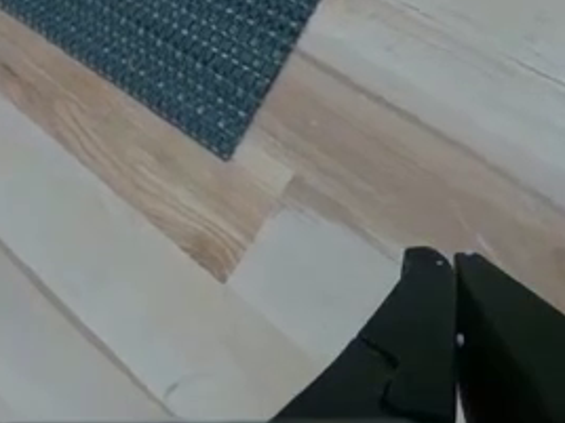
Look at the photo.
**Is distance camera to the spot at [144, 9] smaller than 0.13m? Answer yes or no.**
no

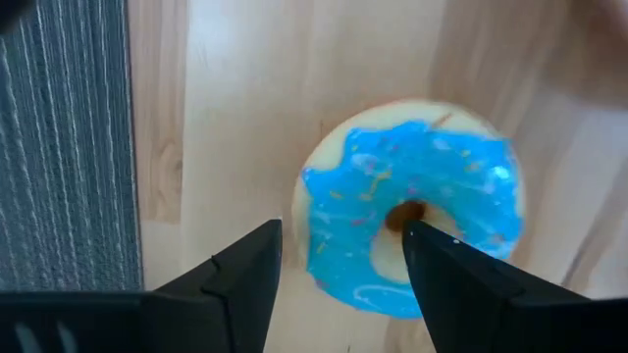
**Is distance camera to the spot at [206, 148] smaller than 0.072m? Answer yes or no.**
no

